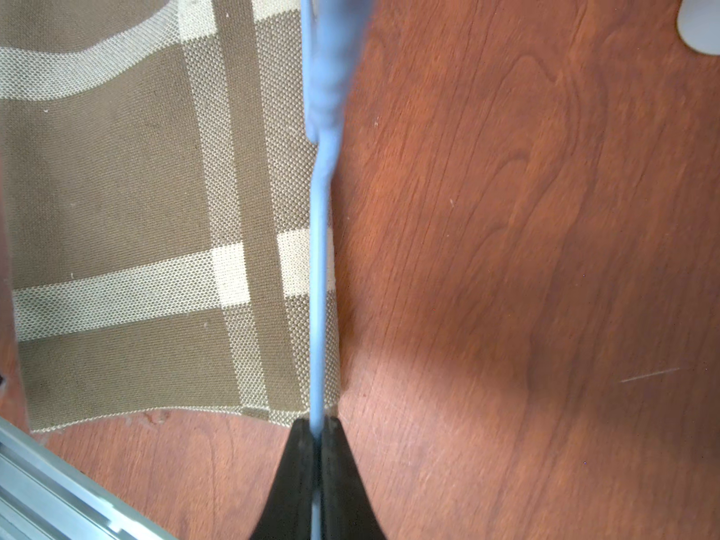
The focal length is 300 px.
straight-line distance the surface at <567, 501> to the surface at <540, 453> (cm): 2.4
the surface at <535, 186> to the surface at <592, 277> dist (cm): 5.2
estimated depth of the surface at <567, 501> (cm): 17.3
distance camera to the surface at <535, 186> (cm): 17.7
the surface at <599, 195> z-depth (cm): 17.5
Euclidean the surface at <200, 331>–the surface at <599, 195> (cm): 23.4
